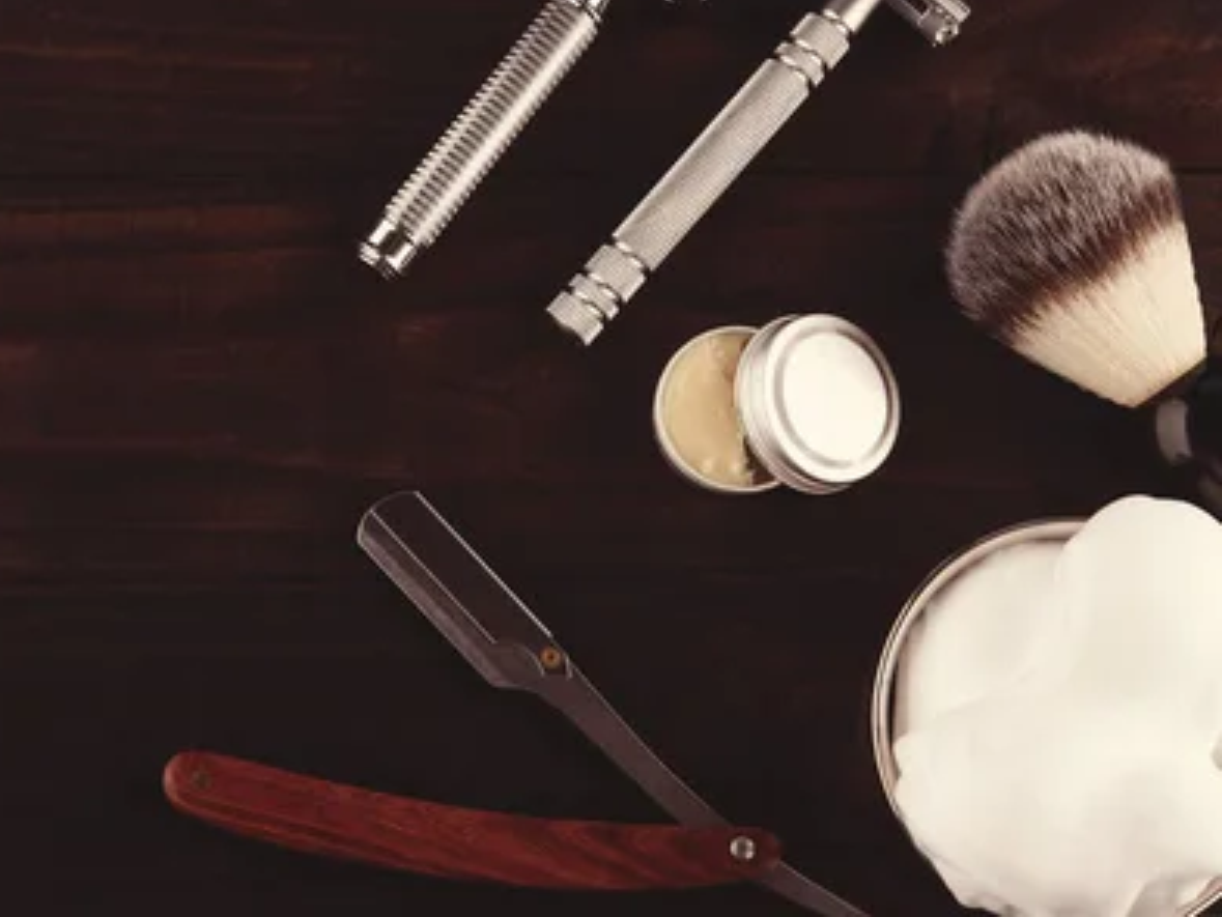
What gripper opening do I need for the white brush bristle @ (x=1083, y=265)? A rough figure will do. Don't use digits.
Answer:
Two inches.
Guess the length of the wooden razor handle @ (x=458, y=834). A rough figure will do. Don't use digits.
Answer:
Five inches.
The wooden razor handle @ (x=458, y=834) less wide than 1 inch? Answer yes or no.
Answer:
Yes.
